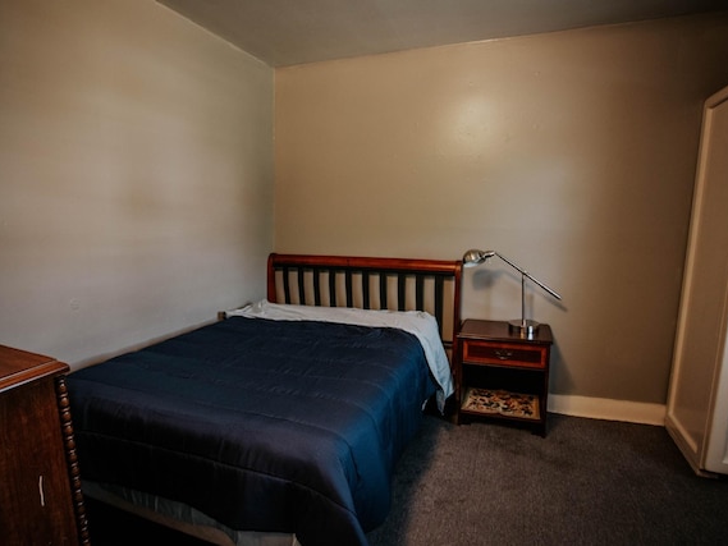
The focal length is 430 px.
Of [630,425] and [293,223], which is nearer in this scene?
[630,425]

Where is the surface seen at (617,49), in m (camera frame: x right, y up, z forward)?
(1.44, 1.28, 2.51)

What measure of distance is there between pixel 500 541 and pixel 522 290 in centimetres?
141

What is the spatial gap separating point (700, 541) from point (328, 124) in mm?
2954

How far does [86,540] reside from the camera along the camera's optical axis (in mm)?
1100

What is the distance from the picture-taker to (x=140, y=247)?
2165 mm

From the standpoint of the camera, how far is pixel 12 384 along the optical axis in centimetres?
89

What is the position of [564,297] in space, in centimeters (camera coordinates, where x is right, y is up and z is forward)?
(125, -15, 275)

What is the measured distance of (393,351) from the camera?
7.08 ft

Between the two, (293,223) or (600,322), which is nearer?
(600,322)

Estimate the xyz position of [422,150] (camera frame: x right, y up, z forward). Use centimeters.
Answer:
(39, 82, 290)

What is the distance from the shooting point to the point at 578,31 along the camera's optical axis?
2.55m

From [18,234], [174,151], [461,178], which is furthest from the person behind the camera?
[461,178]

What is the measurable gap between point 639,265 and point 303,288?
85.5 inches

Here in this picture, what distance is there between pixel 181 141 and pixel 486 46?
76.3 inches

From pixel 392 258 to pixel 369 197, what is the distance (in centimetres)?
47

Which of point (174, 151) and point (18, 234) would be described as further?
point (174, 151)

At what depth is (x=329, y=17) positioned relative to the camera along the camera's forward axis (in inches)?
92.7

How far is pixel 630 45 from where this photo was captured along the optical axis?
2.49 metres

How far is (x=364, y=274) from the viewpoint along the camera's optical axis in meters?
3.06

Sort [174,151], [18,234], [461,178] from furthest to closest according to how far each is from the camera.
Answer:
[461,178] → [174,151] → [18,234]

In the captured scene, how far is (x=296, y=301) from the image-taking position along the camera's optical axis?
3.26 metres

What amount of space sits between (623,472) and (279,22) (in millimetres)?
2980
